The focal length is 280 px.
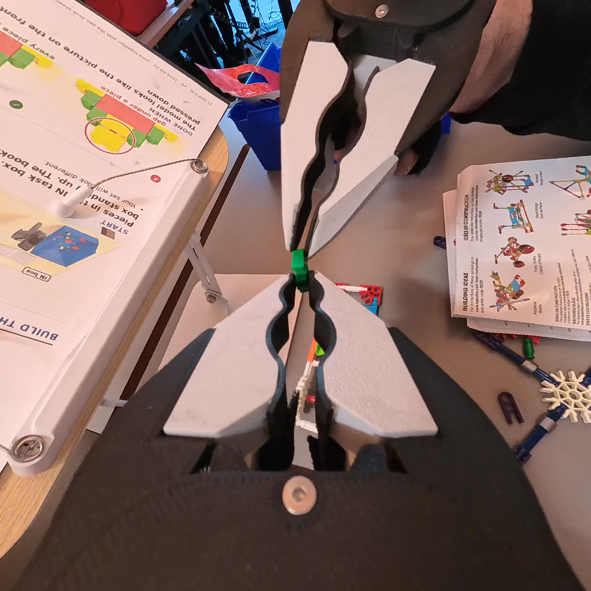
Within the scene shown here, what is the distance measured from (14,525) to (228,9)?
11.658ft

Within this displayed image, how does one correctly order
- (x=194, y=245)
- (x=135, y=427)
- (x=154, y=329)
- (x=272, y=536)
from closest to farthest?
(x=272, y=536)
(x=135, y=427)
(x=194, y=245)
(x=154, y=329)

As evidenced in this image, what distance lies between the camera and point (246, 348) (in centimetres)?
8.6

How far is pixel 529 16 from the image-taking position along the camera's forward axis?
0.580 feet

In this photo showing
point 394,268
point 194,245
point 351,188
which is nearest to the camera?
point 351,188

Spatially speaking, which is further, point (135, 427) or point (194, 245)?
point (194, 245)

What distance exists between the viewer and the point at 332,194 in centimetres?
13.8

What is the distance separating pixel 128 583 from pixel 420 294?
11.67 inches

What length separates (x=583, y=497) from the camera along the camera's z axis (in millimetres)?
178

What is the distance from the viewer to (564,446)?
19.4 centimetres

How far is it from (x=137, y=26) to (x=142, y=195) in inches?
98.49

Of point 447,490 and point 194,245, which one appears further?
point 194,245

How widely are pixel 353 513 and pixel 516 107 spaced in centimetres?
30.2

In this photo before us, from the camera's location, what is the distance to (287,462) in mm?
250

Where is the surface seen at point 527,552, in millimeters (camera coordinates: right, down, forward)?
(39, 43, 44)

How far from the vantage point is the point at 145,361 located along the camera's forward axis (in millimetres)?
367

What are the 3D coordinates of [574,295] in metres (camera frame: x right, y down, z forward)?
(0.227, 0.000, 0.219)

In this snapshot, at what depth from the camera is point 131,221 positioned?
0.638 feet

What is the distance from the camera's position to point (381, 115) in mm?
131

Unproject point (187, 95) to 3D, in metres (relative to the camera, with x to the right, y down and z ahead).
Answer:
(-0.091, -0.167, 0.239)

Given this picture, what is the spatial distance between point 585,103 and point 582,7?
68 millimetres

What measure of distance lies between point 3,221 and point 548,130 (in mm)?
408

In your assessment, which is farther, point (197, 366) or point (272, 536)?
point (197, 366)
